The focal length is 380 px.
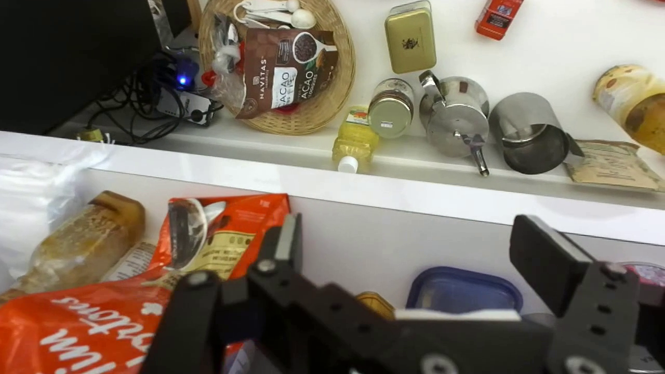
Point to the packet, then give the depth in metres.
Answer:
(103, 317), 0.198 metres

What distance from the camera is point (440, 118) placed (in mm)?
596

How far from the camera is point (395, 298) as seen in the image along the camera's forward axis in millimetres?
310

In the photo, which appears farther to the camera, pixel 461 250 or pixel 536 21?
pixel 536 21

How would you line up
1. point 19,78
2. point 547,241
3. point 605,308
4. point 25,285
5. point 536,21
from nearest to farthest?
point 605,308
point 547,241
point 25,285
point 19,78
point 536,21

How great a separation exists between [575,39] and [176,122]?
0.715 m

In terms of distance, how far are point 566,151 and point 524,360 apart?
61.5cm

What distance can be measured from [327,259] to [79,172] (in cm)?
21.0

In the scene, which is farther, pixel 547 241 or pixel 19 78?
pixel 19 78

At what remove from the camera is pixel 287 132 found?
2.483 feet

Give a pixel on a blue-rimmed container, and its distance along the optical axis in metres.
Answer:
(462, 291), 0.268 metres

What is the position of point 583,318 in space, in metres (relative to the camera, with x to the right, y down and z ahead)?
(0.058, 0.030, 0.088)

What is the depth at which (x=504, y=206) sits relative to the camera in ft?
0.870

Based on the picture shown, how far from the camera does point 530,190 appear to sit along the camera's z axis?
625mm

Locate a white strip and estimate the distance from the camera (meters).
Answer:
[390,192], 0.281 meters

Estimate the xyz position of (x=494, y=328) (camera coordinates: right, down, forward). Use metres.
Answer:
(0.040, 0.035, 0.094)

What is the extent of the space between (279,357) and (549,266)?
96 millimetres

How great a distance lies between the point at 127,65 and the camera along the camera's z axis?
1.747 ft

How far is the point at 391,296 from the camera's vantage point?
1.017 ft

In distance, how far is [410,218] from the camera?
26.6 centimetres
